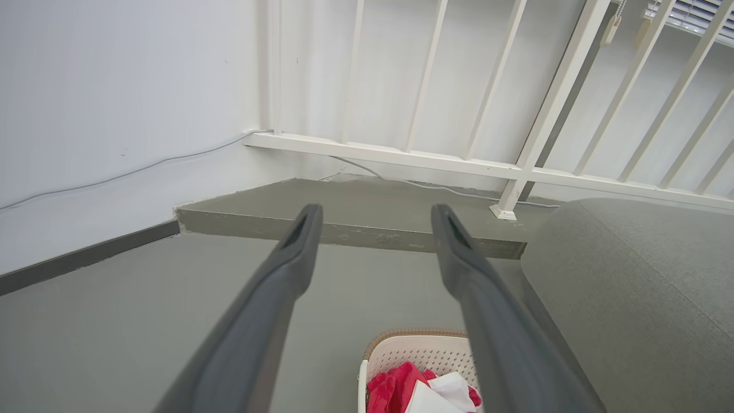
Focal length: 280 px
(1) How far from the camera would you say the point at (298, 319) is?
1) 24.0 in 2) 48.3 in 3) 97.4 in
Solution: 1
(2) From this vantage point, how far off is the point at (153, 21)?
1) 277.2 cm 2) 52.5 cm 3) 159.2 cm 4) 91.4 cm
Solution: 2
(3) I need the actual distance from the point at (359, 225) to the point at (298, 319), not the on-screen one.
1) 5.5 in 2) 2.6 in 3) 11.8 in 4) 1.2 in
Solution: 3
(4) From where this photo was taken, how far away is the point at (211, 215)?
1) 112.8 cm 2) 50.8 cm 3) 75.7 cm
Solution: 3
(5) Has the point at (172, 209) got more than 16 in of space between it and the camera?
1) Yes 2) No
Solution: 1
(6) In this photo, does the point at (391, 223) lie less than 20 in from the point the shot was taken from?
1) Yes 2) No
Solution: 2
